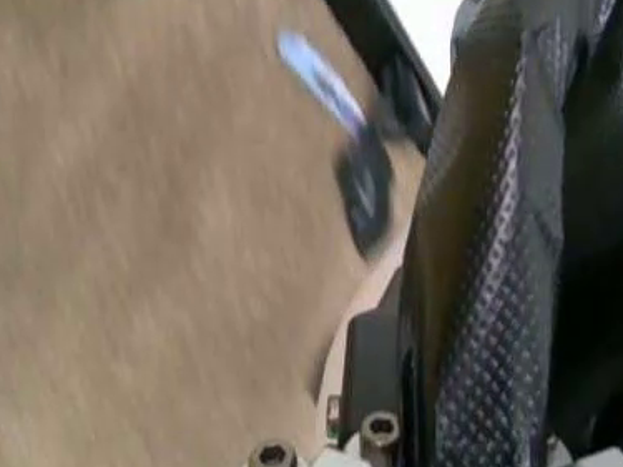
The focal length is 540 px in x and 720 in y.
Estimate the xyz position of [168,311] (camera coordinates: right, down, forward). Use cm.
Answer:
(-9.3, 3.9, 36.6)

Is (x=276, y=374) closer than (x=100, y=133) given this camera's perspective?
No

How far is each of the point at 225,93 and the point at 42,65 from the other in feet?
0.39

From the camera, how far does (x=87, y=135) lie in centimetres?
34.0

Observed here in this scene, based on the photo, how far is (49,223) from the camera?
32.2 centimetres

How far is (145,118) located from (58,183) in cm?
6.3

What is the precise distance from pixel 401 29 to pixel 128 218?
260 millimetres

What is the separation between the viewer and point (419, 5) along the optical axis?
0.45 m

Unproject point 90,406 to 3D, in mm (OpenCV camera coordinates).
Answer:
(-129, 77, 329)

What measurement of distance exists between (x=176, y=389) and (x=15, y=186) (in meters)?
0.13

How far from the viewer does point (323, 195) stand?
463 mm

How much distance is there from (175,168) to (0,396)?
14.3cm

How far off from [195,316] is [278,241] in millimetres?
83

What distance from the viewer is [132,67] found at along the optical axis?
362 millimetres

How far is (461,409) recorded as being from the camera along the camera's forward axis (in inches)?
3.21

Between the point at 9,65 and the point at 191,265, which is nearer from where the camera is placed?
the point at 9,65

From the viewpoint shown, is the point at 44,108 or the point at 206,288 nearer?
the point at 44,108

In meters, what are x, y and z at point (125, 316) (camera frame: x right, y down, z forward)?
(-0.114, 0.040, 0.346)

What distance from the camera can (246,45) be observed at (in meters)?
0.42

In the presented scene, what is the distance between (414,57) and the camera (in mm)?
489

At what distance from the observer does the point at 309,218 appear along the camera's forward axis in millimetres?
454
